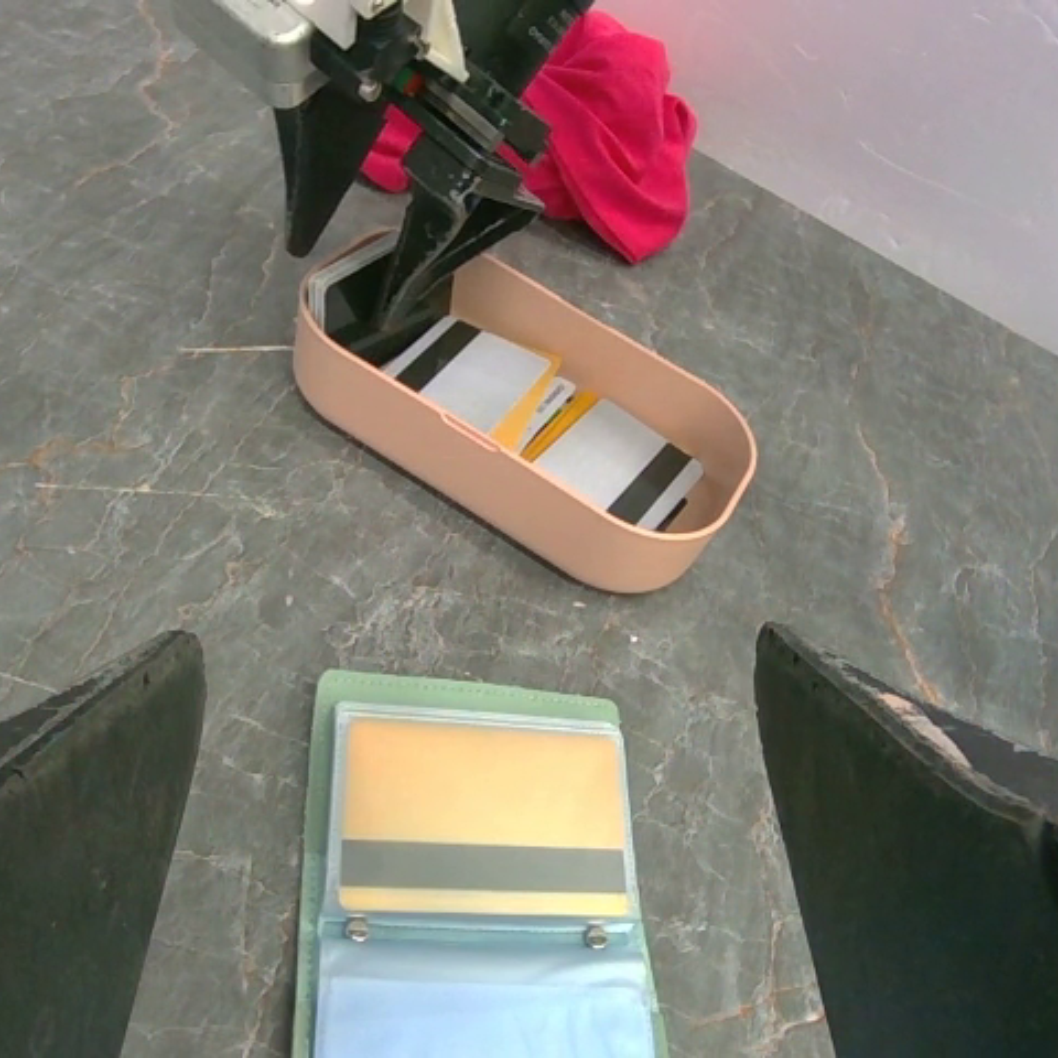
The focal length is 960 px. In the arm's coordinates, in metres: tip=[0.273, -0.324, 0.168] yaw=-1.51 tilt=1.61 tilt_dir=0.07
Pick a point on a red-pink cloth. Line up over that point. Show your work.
Red-pink cloth: at (607, 177)
Where the gripper would land: (354, 960)
Gap right in the image ≈ 0.090 m
Gap up in the image ≈ 0.377 m
Image right, in the arm's axes = (cos(yaw), sin(yaw)) = (cos(-1.51), sin(-1.51)) = (0.061, -0.998)
Image up, in the arm's axes = (-sin(yaw), cos(yaw)) = (0.998, 0.061)
Move = gap right × image right + gap up × image up = 0.090 × (0.061, -0.998) + 0.377 × (0.998, 0.061) = (0.382, -0.067) m
Target = tip + move = (0.273, -0.324) + (0.382, -0.067) = (0.655, -0.391) m
Length of the move = √(0.382² + (-0.067)²) = 0.388 m
Lined up already (within 0.02 m)? 0.388 ≥ 0.02, so no
